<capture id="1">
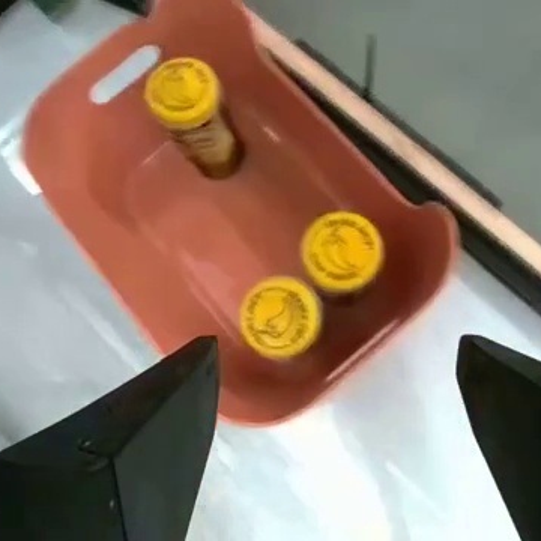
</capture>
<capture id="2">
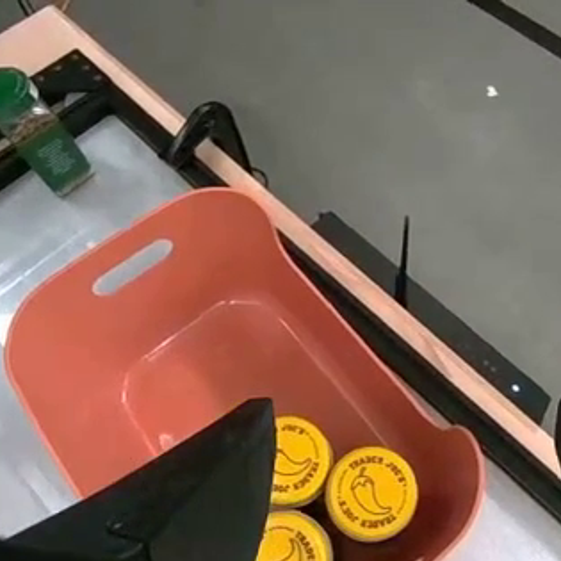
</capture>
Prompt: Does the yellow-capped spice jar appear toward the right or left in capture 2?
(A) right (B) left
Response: (A)

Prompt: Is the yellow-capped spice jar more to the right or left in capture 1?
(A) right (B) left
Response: (B)

